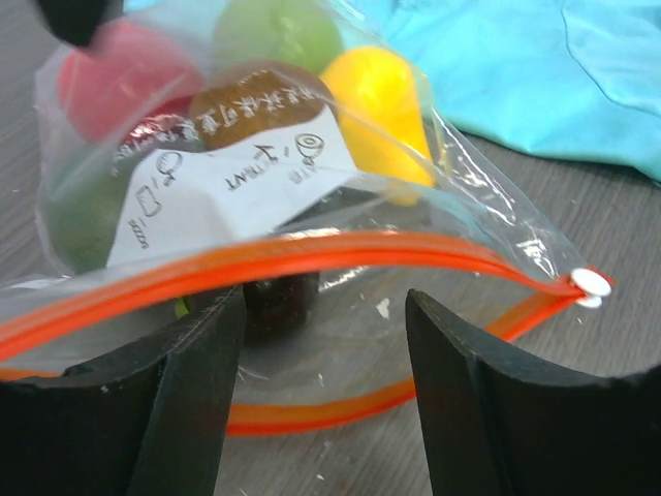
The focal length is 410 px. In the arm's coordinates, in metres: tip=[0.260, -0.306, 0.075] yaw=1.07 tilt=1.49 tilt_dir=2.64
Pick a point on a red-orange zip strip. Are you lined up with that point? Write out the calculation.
Red-orange zip strip: at (230, 266)
Where the gripper would land if it went straight down: (324, 295)
Offset right in the image: about -0.018 m
Offset up in the image: about -0.019 m, ignoring height (the point only appears above the landing spot because of the viewpoint)
Image right, in the arm's axes = (cos(yaw), sin(yaw)) = (cos(1.07), sin(1.07)) = (0.480, 0.877)
Image up, in the arm's axes = (-sin(yaw), cos(yaw)) = (-0.877, 0.480)
Move = offset right * image right + offset up * image up = -0.018 * (0.480, 0.877) + (-0.019) * (-0.877, 0.480) = (0.008, -0.025) m
New position = tip + move = (0.260, -0.306) + (0.008, -0.025) = (0.268, -0.331) m
Length of the move = sqrt(0.008^2 + (-0.025)^2) = 0.026 m
Lined up (within 0.02 m)? 0.026 >= 0.02, so no
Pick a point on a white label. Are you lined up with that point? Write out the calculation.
White label: at (189, 202)
Where the gripper would land if it went straight down: (324, 295)
Offset right in the image: about -0.038 m
Offset up in the image: about 0.011 m
Image right, in the arm's axes = (cos(yaw), sin(yaw)) = (cos(1.07), sin(1.07)) = (0.480, 0.877)
Image up, in the arm's axes = (-sin(yaw), cos(yaw)) = (-0.877, 0.480)
Move = offset right * image right + offset up * image up = -0.038 * (0.480, 0.877) + 0.011 * (-0.877, 0.480) = (-0.028, -0.028) m
New position = tip + move = (0.260, -0.306) + (-0.028, -0.028) = (0.232, -0.334) m
Length of the move = sqrt((-0.028)^2 + (-0.028)^2) = 0.040 m
Lined up (within 0.02 m)? 0.040 >= 0.02, so no
